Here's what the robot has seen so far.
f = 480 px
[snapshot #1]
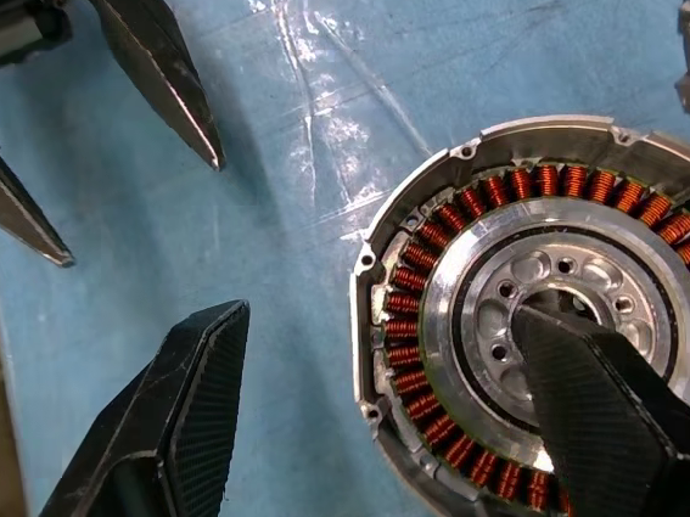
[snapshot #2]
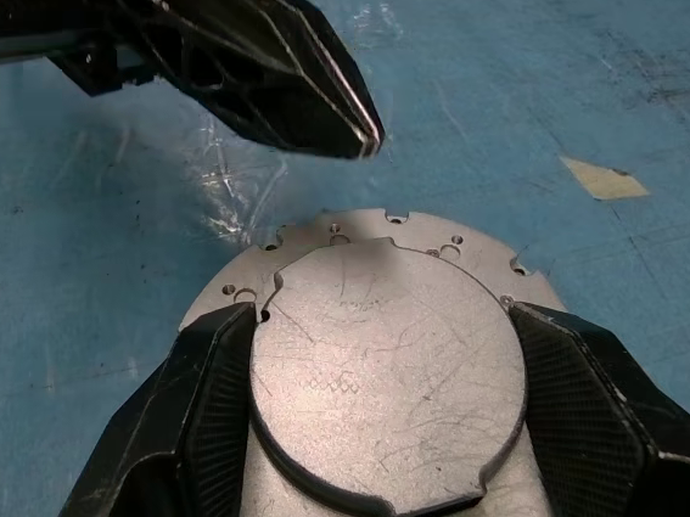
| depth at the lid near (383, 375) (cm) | 9 |
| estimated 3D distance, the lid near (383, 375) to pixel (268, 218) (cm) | 10 |
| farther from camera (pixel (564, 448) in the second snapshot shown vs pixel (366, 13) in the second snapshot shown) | pixel (366, 13) in the second snapshot shown |
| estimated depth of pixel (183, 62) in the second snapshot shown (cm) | 10 |
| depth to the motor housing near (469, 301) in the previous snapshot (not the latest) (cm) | 11 |
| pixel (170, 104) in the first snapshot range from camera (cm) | 12 |
